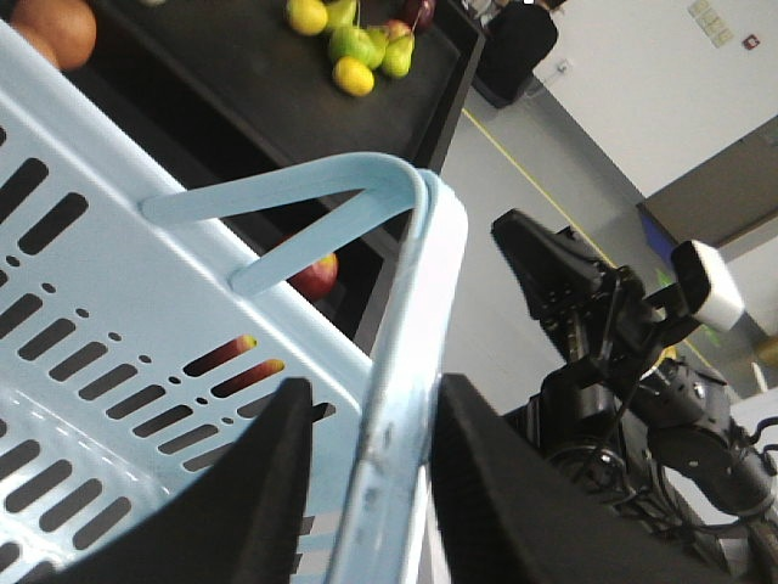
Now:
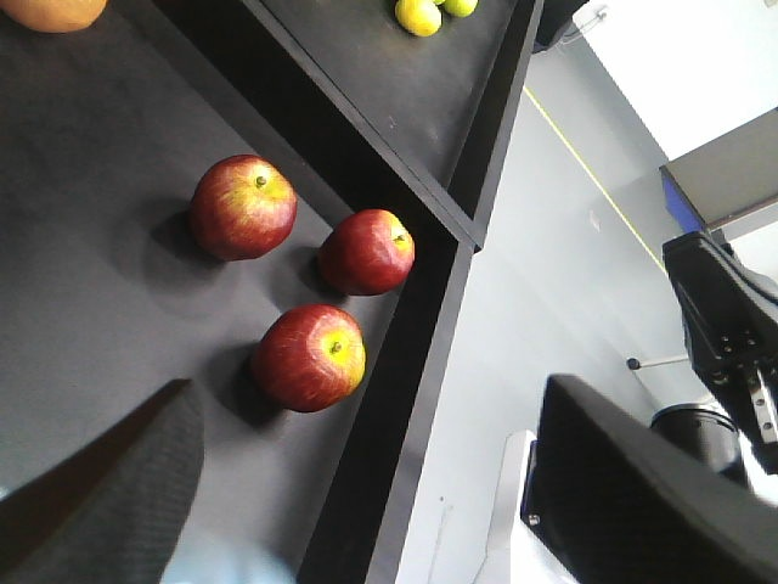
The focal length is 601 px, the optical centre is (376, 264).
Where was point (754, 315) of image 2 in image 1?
[565, 269]
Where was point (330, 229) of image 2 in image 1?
hidden
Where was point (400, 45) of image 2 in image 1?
[337, 103]
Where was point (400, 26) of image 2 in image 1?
[337, 88]
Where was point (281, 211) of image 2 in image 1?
hidden
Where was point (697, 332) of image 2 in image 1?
[531, 291]
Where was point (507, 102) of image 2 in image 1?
[437, 144]
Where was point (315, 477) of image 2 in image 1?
hidden
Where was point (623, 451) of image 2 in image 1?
on the gripper
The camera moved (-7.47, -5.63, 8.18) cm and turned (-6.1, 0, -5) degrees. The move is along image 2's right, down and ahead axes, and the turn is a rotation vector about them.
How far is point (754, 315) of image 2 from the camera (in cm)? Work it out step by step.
Match in image 1: (565, 269)
Lens distortion: small
Without the rotation = (565, 269) rotated by (6.1, 0, 5) degrees = (567, 221)
Disparity in x = 567 - 754 = -187 px
Pixels from centre = 567 - 376 = 191 px
Depth = (focal length * move right - pixels from centre * move ahead) / disparity = (601 * (-7.47) - 191 * 8.18) / (-187) = (-4489.47 - 1562.38) / (-187) = -6051.85 / (-187) = 32.4 cm
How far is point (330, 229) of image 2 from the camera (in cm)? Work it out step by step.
Match in image 1: hidden, so can't triangulate
Depth by eye ~ 60.1 cm
